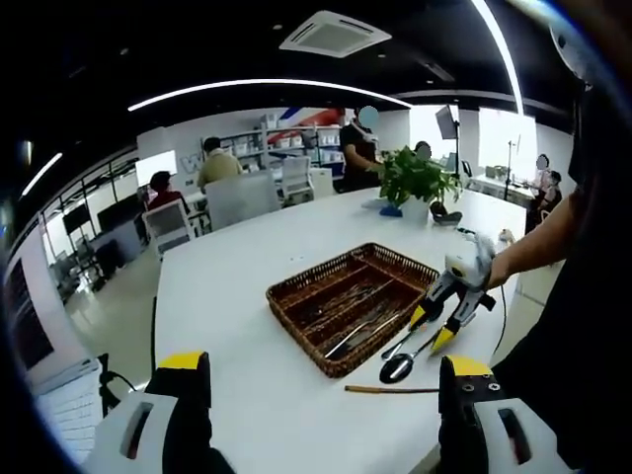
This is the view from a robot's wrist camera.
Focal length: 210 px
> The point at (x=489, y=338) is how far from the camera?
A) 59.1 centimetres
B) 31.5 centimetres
B
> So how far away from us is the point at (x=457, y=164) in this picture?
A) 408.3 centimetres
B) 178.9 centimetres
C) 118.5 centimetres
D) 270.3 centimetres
B
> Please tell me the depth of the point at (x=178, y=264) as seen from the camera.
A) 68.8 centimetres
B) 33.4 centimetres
A
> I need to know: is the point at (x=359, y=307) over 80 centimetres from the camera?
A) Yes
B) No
B
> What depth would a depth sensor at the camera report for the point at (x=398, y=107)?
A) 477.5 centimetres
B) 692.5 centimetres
A
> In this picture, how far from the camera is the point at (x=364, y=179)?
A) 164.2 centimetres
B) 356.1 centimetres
A
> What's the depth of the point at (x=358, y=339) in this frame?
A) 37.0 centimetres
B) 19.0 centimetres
A
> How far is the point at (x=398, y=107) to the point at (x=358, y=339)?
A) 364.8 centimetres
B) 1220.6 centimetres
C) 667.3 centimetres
C
